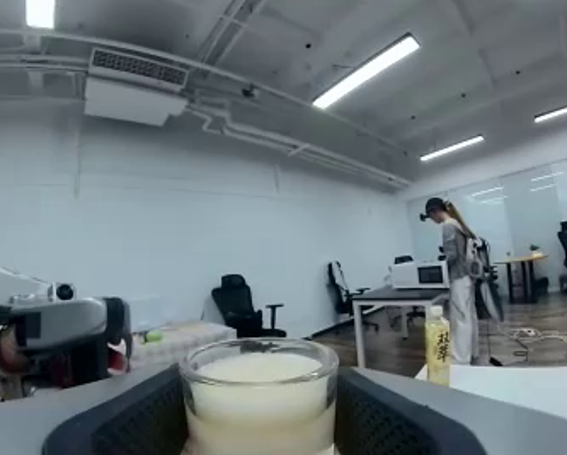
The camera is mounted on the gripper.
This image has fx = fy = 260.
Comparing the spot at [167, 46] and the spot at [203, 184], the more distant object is the spot at [203, 184].
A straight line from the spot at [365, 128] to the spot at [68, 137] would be 11.7 ft long.
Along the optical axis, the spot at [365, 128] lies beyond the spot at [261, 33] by 3.9 ft.
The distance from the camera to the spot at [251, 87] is 7.2 ft.
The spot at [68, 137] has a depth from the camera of 6.3 ft.
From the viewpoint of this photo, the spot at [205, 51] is 6.7 ft away.
